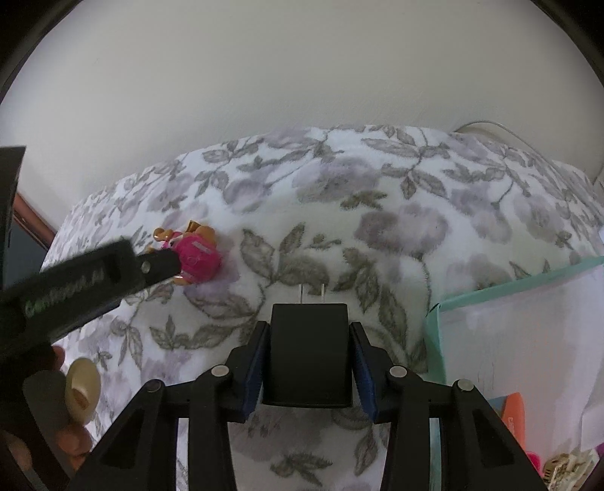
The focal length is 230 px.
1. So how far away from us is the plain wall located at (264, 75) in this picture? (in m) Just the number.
0.216
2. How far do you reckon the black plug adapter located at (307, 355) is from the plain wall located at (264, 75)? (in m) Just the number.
0.308
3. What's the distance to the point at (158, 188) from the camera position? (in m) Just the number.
0.271
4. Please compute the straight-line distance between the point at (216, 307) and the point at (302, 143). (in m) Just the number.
0.197
